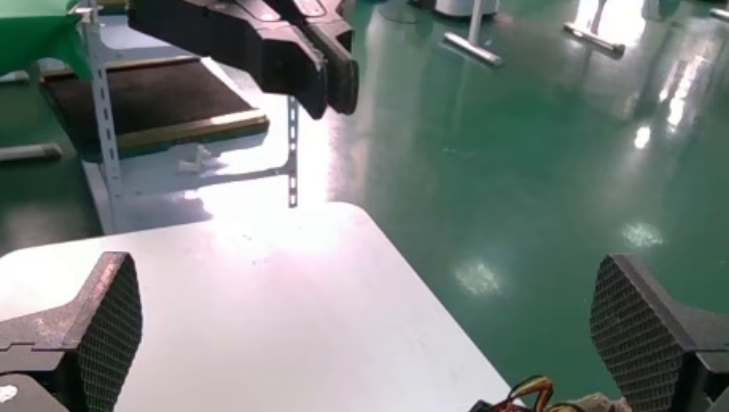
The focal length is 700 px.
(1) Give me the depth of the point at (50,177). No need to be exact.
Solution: About 2.4 meters from the camera.
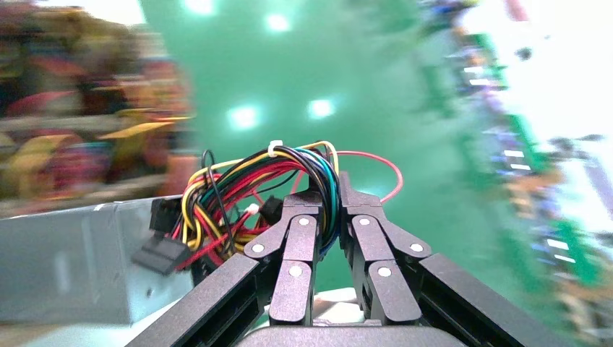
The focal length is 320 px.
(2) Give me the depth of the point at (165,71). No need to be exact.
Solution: About 0.3 meters from the camera.
